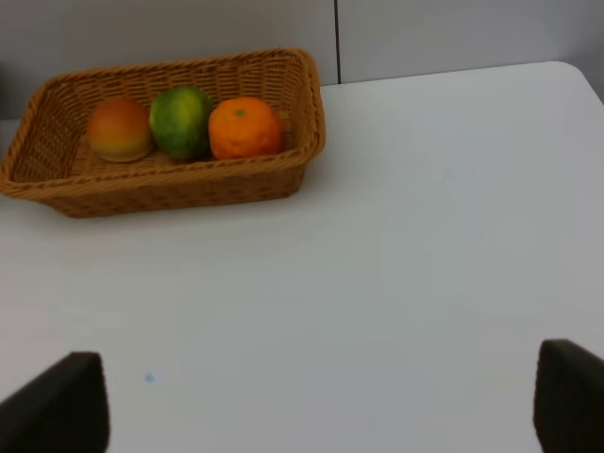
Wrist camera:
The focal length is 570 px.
The spot at (x=423, y=423) is at a depth of 38.4 centimetres.
The distance from the spot at (x=496, y=33) to the spot at (x=583, y=377) is 61.5 centimetres.
From the lens, the spot at (x=204, y=150) is about 57.0 centimetres away.
The distance between the lens and the spot at (x=583, y=377) is 9.9 centimetres.
Measured in 3D, the distance from the spot at (x=142, y=140) to the spot at (x=82, y=19) is 15.2 centimetres.
Going straight from the spot at (x=204, y=150) to the spot at (x=310, y=290) covers 19.4 centimetres.
The estimated depth of the spot at (x=310, y=290) from the camera is 47.0 centimetres.
